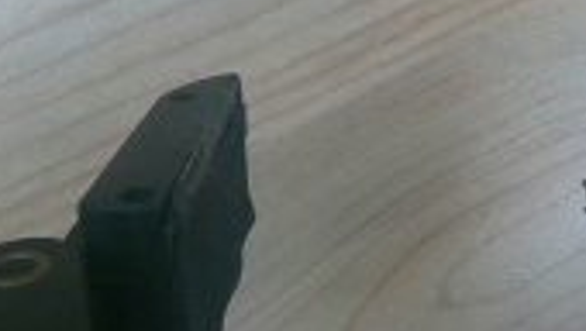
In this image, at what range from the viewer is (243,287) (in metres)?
0.15

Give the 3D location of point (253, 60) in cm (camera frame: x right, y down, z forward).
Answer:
(-0.7, -2.1, 14.9)

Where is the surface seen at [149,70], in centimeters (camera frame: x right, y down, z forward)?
(-2.7, -1.9, 15.0)

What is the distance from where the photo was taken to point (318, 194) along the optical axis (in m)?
0.15

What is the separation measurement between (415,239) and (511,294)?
0.074 ft

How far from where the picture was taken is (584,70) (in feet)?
0.47

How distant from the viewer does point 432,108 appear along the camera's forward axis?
0.481 ft

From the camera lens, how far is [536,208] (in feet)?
0.48

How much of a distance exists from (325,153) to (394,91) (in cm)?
1.8

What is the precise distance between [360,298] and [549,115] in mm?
53

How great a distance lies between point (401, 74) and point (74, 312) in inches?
3.62

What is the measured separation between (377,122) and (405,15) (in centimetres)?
2.2

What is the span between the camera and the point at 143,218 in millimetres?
78

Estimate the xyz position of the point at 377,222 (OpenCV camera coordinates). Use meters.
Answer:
(0.017, 0.011, 0.149)

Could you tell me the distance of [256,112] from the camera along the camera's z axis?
0.15m

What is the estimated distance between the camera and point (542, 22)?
144mm

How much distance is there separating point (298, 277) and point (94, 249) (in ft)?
0.25

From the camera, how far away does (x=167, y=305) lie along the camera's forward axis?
8.0cm
